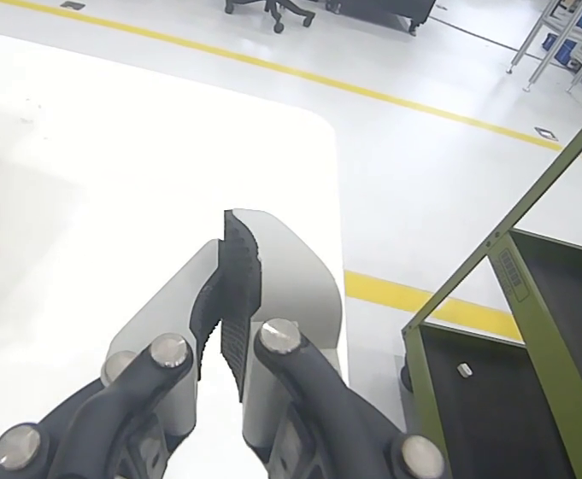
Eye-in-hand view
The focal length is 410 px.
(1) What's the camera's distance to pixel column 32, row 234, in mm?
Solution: Looks like 313 mm.
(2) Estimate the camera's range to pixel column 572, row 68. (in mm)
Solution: Close to 3710 mm.
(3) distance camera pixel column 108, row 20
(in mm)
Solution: Roughly 2117 mm from the viewpoint.
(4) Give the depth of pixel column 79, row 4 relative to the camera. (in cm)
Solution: Depth: 217.1 cm.
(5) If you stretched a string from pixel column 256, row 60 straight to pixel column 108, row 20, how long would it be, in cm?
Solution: Close to 84.4 cm.
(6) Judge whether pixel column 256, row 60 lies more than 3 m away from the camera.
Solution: No
